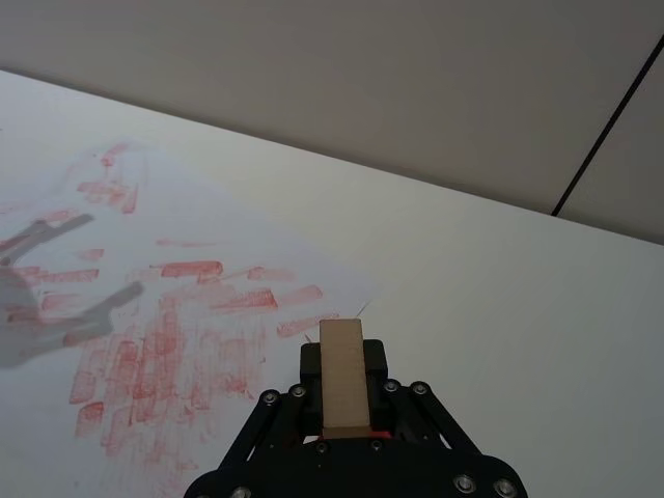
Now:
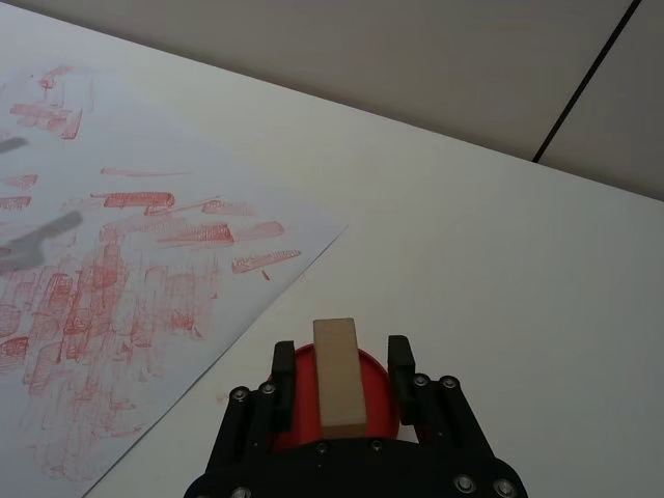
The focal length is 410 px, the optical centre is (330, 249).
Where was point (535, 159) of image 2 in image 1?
[555, 212]
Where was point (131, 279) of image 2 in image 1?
[188, 345]
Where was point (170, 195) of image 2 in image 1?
[219, 263]
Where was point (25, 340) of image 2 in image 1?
[100, 405]
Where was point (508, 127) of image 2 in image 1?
[528, 184]
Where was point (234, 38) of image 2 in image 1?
[270, 112]
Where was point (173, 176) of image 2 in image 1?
[220, 245]
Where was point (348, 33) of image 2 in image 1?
[373, 106]
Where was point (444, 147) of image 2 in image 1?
[467, 206]
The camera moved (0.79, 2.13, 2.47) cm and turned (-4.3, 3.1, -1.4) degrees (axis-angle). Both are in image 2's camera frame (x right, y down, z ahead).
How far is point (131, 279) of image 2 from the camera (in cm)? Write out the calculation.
In image 1: (188, 345)
Lens distortion: small
Corrected for the turn = (188, 345) rotated by (4.3, -3.1, 1.4) degrees = (163, 311)
Parallax in x = 163 - 131 = 32 px
Pixels from centre = 163 - 330 = -167 px
Depth = (focal length · move right - pixels from centre · move ahead) / parallax = (410 · 0.79 - (-167) · 2.47) / 32 = (323.9 - (-412.49)) / 32 = 736.39 / 32 = 23.0 cm
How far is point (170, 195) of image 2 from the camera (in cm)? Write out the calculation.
In image 1: (219, 263)
Lens distortion: small
Corrected for the turn = (219, 263) rotated by (4.3, -3.1, 1.4) degrees = (195, 229)
Parallax in y = 229 - 195 = 34 px
Pixels from centre = 229 - 249 = -20 px
Depth = (focal length · move down - pixels from centre · move ahead) / parallax = (410 · 2.13 - (-20) · 2.47) / 34 = (873.3 - (-49.4)) / 34 = 922.7 / 34 = 27.1 cm
